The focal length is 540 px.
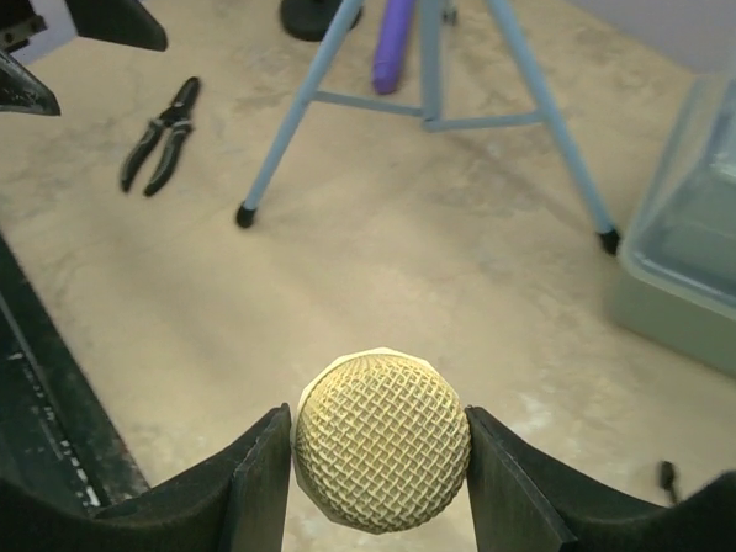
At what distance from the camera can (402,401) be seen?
12.4 cm

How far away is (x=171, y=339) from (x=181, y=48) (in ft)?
1.35

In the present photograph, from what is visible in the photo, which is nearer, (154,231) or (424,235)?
(424,235)

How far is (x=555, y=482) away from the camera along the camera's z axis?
8.3cm

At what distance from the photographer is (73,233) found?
1.928ft

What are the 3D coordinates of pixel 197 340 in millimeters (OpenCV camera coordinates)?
(-160, 61, 509)

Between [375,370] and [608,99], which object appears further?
[608,99]

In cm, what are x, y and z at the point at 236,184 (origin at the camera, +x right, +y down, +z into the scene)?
(-14.4, -10.0, 59.3)

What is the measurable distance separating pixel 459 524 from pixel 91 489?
0.31 metres

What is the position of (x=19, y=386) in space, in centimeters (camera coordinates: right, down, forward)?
(-32.6, 10.3, 50.6)

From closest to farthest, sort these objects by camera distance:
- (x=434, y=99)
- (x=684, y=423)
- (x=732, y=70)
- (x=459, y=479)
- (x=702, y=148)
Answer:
(x=459, y=479), (x=702, y=148), (x=732, y=70), (x=684, y=423), (x=434, y=99)

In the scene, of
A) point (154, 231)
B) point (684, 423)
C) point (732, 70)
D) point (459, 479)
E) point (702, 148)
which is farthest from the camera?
point (154, 231)

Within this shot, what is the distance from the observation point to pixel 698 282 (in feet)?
1.16

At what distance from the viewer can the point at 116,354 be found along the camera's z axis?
51.3cm

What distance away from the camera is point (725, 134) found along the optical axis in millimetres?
301

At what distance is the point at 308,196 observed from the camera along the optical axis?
0.57m

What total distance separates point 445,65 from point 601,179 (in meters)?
0.23

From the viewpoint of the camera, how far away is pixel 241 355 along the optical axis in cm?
49.7

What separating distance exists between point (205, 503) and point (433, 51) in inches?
18.16

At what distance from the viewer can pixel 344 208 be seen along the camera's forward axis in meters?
0.56

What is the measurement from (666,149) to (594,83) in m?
0.23

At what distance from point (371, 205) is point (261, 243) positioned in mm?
119

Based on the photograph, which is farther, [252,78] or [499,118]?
[252,78]
